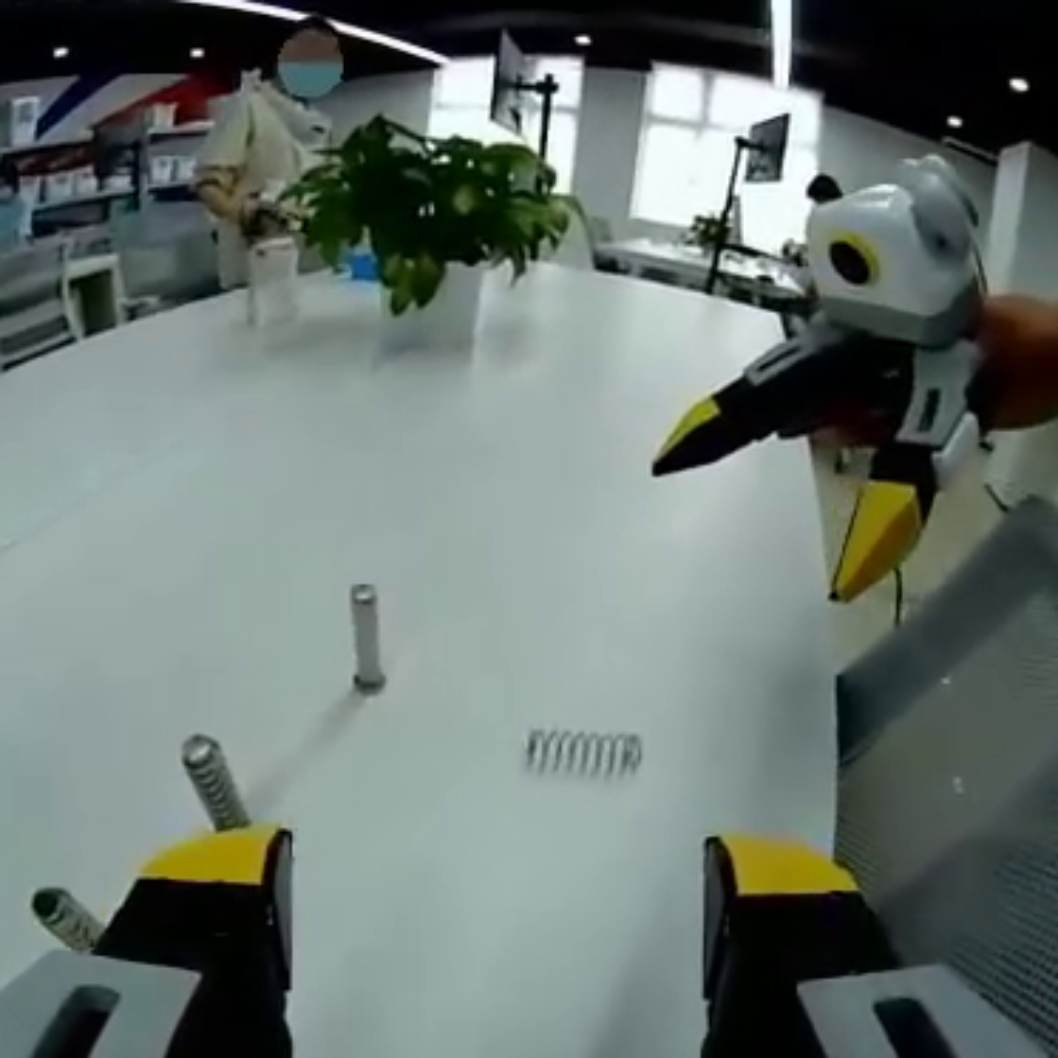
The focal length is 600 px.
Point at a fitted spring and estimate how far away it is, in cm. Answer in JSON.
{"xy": [554, 750], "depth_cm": 26.9}
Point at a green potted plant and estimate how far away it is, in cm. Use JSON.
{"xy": [441, 205], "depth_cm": 64.1}
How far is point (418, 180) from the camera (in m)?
0.618
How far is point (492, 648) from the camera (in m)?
0.323
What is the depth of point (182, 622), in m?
0.311
